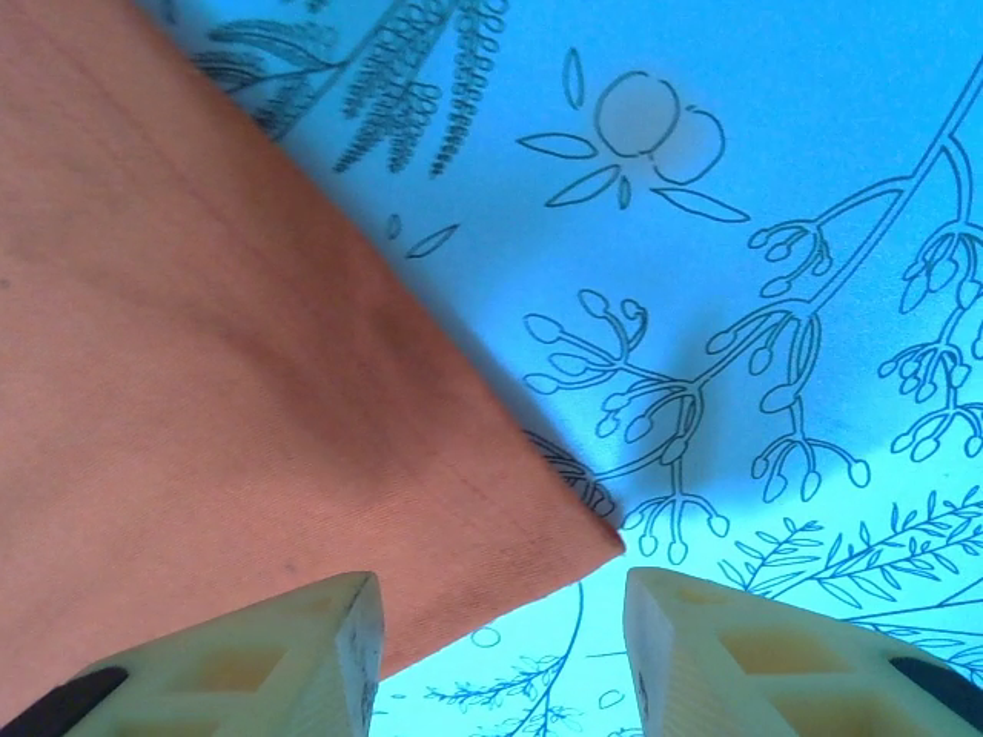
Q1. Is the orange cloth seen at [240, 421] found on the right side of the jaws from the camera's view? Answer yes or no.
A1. no

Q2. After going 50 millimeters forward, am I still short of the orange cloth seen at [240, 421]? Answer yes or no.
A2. no

